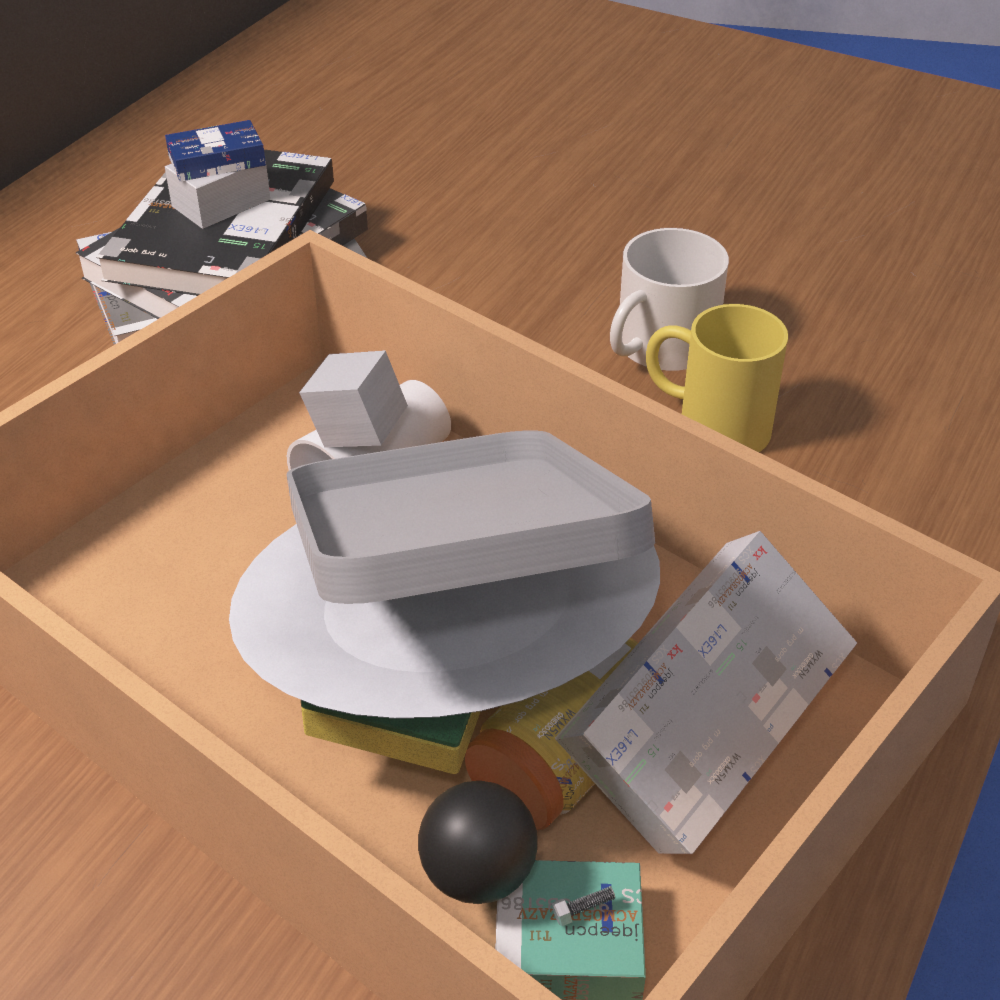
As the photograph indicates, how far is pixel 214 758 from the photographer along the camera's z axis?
2.506ft

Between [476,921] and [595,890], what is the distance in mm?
73

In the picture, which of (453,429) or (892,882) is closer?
(892,882)

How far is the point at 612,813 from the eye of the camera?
34.52 inches

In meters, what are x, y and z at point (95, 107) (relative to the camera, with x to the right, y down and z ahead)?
(-0.423, -0.411, 1.491)

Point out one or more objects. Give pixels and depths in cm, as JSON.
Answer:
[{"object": "box", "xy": [218, 194], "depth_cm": 120.7}, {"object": "cube", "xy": [354, 399], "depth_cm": 97.0}]

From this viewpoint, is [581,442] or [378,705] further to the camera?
[581,442]

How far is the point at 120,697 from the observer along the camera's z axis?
0.805 metres

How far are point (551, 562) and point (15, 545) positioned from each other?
483 millimetres

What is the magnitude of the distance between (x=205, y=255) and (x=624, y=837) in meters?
0.611

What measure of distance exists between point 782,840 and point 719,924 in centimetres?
6.0

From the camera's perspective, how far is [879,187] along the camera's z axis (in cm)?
141.6

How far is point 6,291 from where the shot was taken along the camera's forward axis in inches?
50.61

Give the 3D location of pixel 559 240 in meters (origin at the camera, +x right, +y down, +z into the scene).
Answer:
(0.056, -0.245, 1.346)

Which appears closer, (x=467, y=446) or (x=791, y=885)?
(x=791, y=885)

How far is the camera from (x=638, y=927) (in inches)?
31.07

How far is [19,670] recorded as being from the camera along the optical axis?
907 millimetres

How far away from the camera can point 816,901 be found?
0.833m
